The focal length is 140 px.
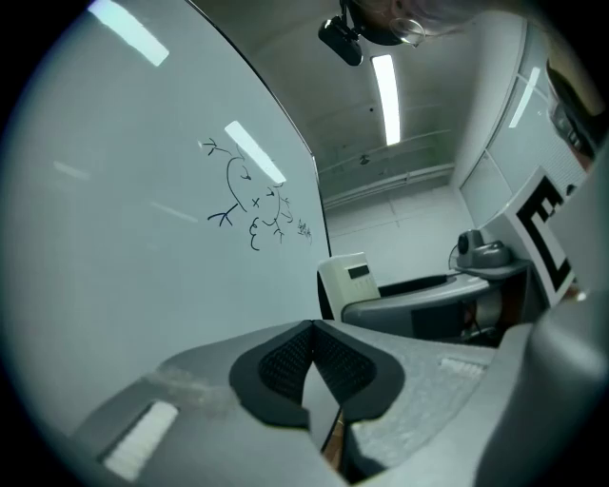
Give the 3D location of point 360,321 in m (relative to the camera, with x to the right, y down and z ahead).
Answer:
(0.035, 0.051, 0.086)

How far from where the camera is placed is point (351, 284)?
11.1 centimetres

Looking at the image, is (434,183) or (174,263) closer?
(174,263)

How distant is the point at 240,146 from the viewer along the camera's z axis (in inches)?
6.03

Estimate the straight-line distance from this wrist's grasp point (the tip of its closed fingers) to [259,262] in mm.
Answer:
87

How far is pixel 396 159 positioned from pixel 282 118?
106.54 inches

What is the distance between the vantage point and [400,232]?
2254mm

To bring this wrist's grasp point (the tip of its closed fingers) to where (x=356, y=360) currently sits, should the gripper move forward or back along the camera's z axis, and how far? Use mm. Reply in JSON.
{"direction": "back", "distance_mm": 51}

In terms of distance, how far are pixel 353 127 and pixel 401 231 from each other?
6.119ft

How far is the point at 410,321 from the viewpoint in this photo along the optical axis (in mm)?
65

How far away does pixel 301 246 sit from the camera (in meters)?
0.28

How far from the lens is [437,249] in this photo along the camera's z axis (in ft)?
6.31

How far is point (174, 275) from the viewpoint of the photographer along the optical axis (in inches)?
2.90

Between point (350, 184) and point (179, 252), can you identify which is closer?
point (179, 252)

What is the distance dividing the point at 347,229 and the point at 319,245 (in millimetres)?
2414

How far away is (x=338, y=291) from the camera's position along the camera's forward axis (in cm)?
10.4

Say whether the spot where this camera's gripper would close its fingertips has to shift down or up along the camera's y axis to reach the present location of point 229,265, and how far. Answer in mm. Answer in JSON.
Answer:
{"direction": "up", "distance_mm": 35}

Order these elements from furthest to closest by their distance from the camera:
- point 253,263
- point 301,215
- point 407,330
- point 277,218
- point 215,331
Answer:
point 301,215 → point 277,218 → point 253,263 → point 215,331 → point 407,330

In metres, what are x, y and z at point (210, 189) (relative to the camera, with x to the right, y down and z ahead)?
(-0.087, -0.050, 0.111)

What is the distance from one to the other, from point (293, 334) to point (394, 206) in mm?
2897

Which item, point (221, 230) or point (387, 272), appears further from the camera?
point (387, 272)

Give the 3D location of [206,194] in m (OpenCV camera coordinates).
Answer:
(-0.088, -0.045, 0.107)

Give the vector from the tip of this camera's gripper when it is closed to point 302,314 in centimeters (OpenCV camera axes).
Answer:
(-1.7, 6.4, 11.9)

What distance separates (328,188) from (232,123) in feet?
9.02

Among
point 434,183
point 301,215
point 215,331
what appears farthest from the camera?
point 434,183

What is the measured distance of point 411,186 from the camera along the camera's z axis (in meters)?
2.26

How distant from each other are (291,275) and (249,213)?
0.12 m
